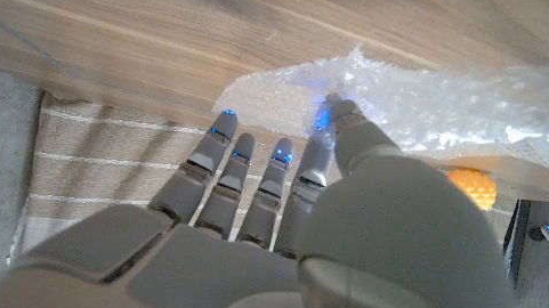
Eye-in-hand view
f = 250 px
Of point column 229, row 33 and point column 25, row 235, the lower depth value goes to point column 229, row 33.
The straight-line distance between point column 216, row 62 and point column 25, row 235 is 789 mm.
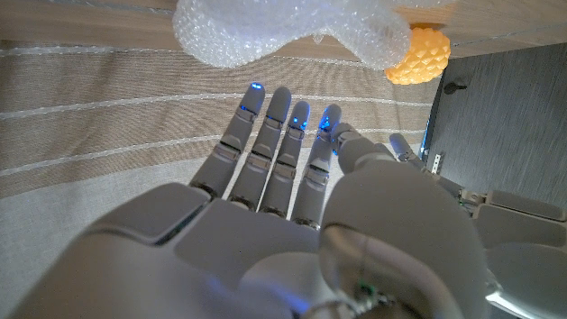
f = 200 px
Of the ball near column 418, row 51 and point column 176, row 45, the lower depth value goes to the ball near column 418, row 51.
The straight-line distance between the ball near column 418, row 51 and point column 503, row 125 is 1774 mm.
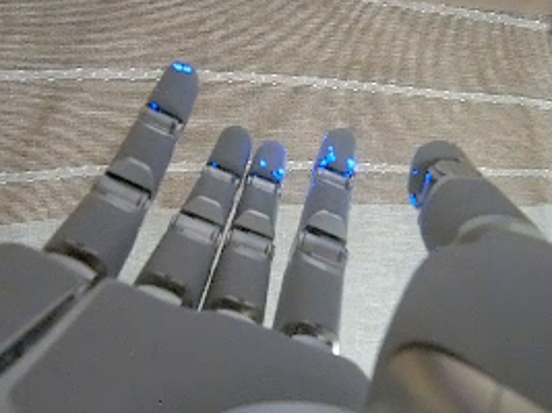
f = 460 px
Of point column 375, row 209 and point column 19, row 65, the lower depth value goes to point column 19, row 65.
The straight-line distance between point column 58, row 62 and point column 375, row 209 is 473 mm.
